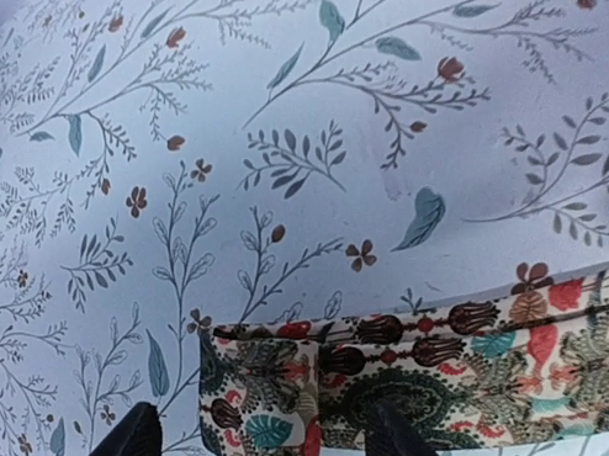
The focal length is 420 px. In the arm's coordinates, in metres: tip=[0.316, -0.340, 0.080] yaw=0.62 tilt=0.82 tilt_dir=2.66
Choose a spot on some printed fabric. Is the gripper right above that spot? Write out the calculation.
Printed fabric: at (550, 361)
Spot straight below the gripper: (310, 400)
Offset right in the picture ≈ 0.079 m
Offset up in the picture ≈ 0.006 m
Picture right, in the arm's axes = (cos(yaw), sin(yaw)) = (cos(0.62), sin(0.62)) = (0.814, 0.581)
Picture up, in the arm's axes = (-sin(yaw), cos(yaw)) = (-0.581, 0.814)
Move = offset right × picture right + offset up × picture up = 0.079 × (0.814, 0.581) + 0.006 × (-0.581, 0.814) = (0.061, 0.051) m
Target = tip + move = (0.316, -0.340) + (0.061, 0.051) = (0.377, -0.289) m
Length of the move = √(0.061² + 0.051²) = 0.080 m
Lined up (within 0.02 m)? 0.080 ≥ 0.02, so no
